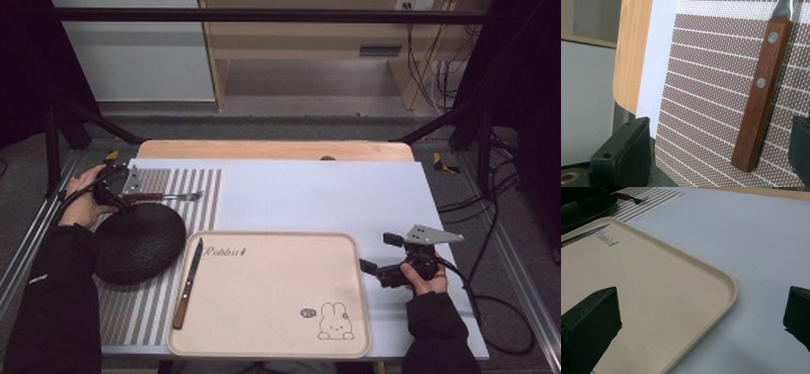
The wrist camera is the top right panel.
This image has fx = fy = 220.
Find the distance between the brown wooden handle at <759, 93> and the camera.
13.4 centimeters
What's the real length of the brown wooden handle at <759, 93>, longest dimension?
9.6 centimeters
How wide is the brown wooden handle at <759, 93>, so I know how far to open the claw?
1.5 centimeters
